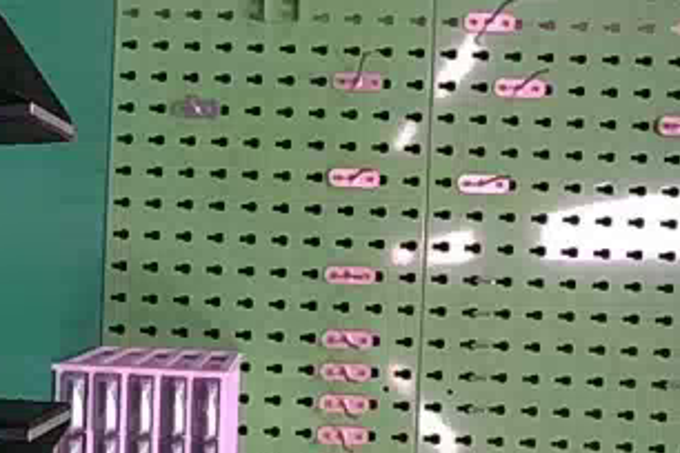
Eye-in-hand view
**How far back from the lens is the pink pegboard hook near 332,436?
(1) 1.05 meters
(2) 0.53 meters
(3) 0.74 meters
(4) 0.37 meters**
3

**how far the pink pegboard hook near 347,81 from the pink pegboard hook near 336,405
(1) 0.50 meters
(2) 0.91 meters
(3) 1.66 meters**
1

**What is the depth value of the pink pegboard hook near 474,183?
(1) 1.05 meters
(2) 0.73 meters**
2

